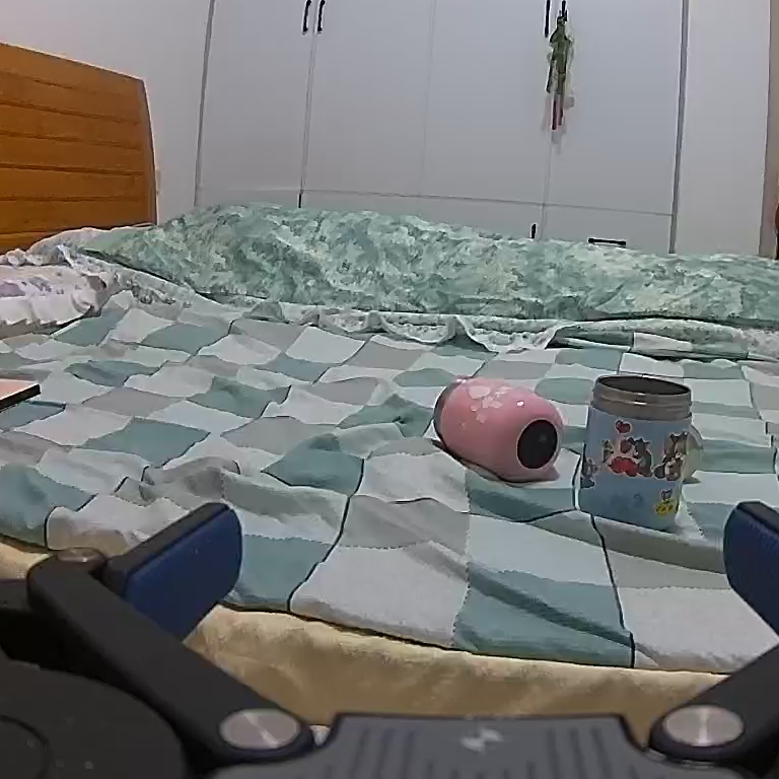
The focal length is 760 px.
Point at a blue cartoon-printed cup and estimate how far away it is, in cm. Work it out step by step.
Pixel: (633, 450)
Opposite edges: (585, 443), (692, 458)
Size in the image = √((692 - 585)² + (458 - 443)²) = 108 px
True size ≈ 8.3 cm
Depth = focal length · true size / size in the image = 760 · 8.3 / 108 = 58.4 cm
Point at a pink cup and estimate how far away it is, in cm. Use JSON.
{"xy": [501, 429], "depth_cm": 64.8}
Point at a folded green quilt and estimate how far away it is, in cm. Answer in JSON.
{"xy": [540, 275], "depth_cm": 139.1}
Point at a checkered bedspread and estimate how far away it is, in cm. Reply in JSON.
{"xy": [385, 487], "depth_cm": 59.9}
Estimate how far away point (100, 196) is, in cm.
191.9
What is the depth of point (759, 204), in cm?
236.6
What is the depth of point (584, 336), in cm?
126.0
